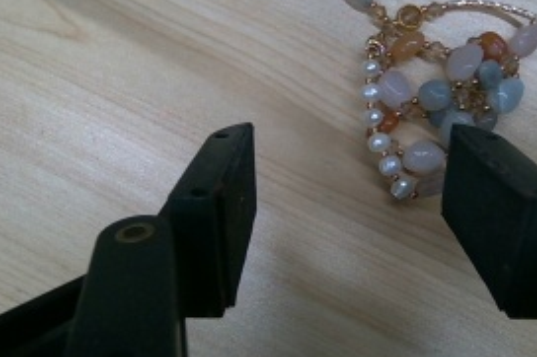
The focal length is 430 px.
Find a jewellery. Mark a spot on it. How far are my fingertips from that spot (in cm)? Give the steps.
Where the fingertips would meet: pixel (349, 166), depth ~ 11.2 cm
Jewellery: pixel (480, 91), depth ~ 11.7 cm
Forward = object depth - fingertip depth = 11.7 - 11.2 = 0.5 cm
Right of the fingertips ~ 3.6 cm
Down from the fingertips ~ -2.0 cm
Distance = sqrt(forward**2 + right**2 + down**2) = sqrt(0.5**2 + 3.6**2 + (-2.0)**2) = 4.1 cm
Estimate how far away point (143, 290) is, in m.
0.06
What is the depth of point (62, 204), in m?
0.13
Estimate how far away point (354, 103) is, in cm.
12.7
